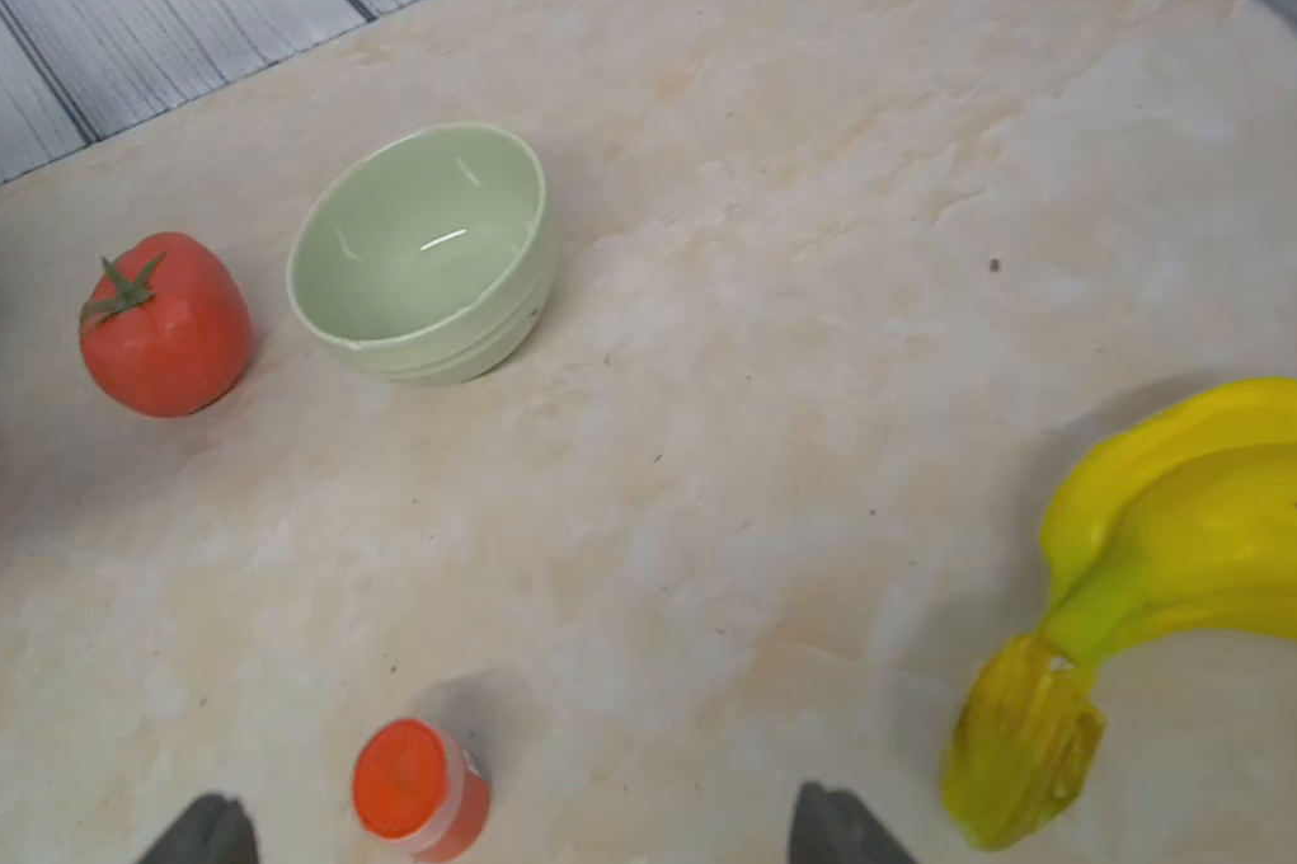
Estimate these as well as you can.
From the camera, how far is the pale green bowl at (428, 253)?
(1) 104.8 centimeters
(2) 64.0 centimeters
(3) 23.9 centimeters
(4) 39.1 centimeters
4
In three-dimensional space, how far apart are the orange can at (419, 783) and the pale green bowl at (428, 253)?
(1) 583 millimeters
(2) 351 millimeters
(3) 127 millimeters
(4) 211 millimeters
4
